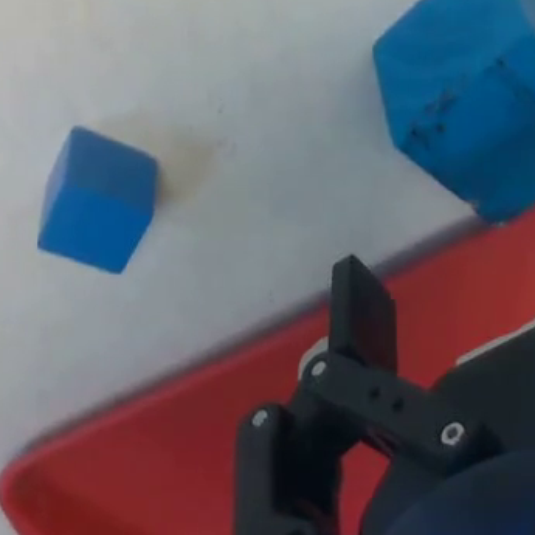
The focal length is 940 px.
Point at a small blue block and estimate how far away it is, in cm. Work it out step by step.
Pixel: (100, 197)
Endpoints: (79, 261), (119, 141)
Size in pixels = √((119 − 79)² + (261 − 141)²) = 126 px
Actual size ≈ 4.0 cm
Distance from the camera = focal length × actual size ÷ size in pixels = 940 × 4.0 ÷ 126 = 29.8 cm
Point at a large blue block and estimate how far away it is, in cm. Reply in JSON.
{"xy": [498, 78], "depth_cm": 23.8}
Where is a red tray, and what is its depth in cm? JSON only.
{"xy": [188, 470], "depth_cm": 44.2}
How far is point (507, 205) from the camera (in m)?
0.28
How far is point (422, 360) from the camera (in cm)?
40.2
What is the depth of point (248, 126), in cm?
30.6
